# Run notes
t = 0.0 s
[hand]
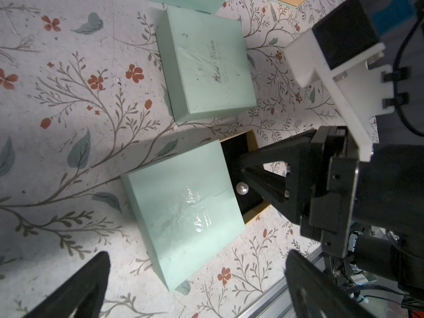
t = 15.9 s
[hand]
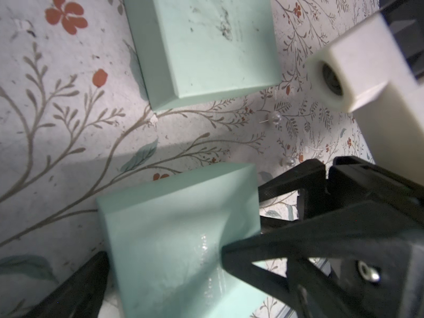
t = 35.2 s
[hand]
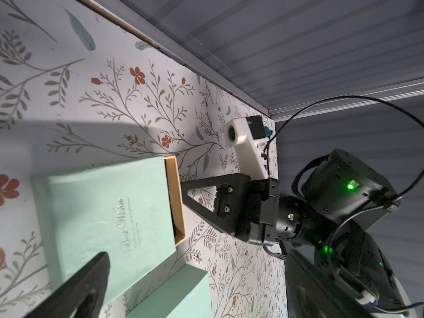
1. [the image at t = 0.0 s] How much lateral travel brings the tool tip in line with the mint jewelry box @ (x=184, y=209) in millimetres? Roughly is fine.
9 mm left
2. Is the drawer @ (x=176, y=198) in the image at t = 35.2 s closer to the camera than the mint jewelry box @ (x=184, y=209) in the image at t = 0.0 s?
No
